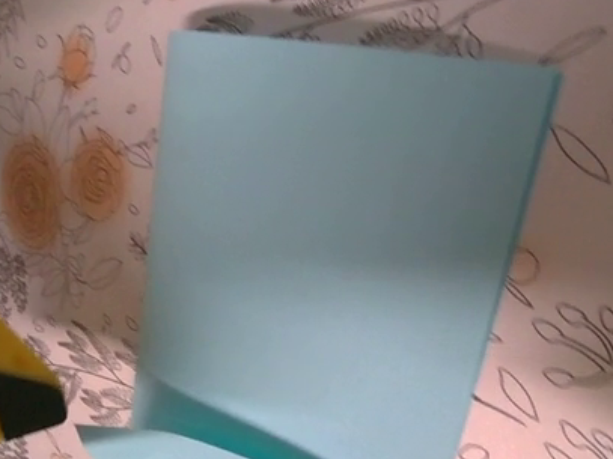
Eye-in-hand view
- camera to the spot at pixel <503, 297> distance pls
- 0.118 m
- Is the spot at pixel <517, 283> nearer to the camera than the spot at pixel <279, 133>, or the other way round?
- the spot at pixel <517, 283>
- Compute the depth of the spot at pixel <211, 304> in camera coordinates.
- 0.164 m
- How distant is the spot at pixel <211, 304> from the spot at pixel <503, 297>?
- 0.081 m
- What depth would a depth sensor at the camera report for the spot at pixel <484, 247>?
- 0.120 m
